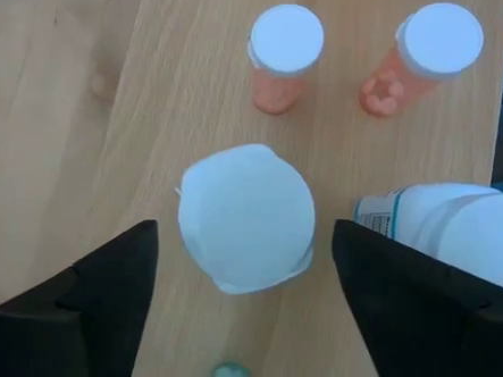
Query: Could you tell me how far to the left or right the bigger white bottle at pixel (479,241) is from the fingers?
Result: 6.0 cm right
